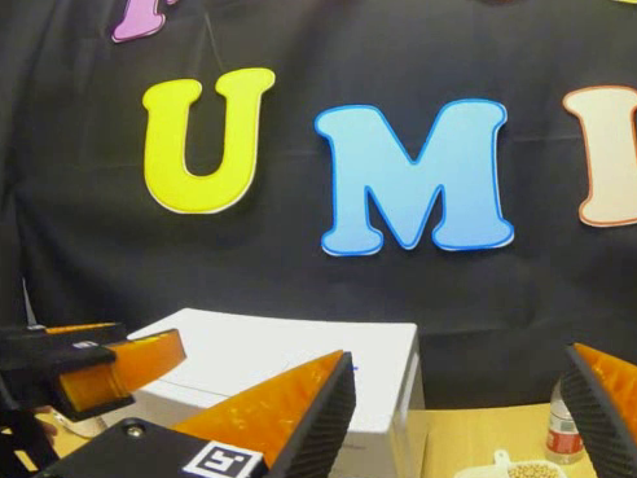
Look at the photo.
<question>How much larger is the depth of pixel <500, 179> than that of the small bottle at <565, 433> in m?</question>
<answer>Roughly 0.262m</answer>
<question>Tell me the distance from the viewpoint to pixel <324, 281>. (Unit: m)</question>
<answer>Roughly 0.804m</answer>
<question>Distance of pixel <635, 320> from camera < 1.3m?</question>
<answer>Yes</answer>
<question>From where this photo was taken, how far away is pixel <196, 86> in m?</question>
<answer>Roughly 0.819m</answer>
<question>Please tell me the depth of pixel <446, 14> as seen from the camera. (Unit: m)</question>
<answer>Roughly 0.684m</answer>
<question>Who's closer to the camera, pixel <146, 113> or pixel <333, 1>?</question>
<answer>Pixel <333, 1></answer>
